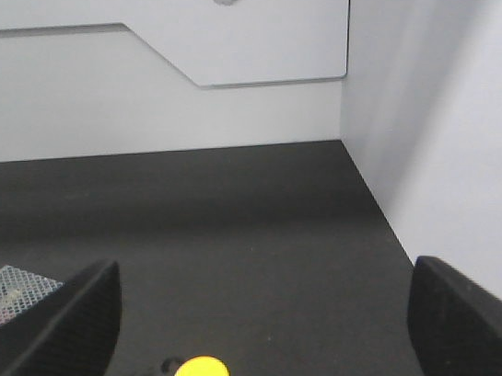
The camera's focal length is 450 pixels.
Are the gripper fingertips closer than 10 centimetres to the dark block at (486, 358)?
Yes.
